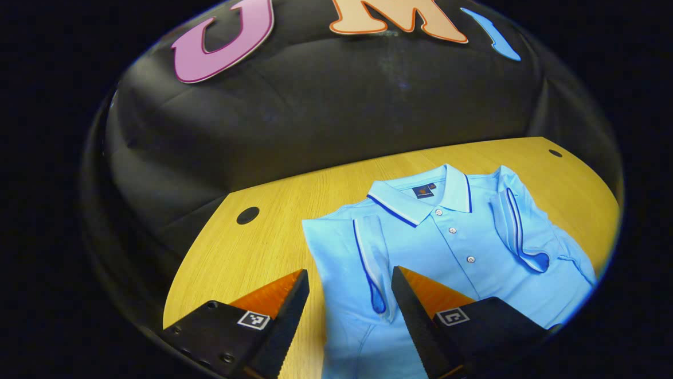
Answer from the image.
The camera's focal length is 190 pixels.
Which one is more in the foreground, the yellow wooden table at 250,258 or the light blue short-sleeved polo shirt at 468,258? I'd say the light blue short-sleeved polo shirt.
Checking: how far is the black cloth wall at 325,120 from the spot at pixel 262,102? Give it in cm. ~13 centimeters
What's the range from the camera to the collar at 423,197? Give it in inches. Around 10 inches.
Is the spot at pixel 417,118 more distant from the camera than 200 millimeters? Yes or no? Yes.
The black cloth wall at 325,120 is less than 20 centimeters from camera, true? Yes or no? No.
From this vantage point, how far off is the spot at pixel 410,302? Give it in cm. 9 centimeters.
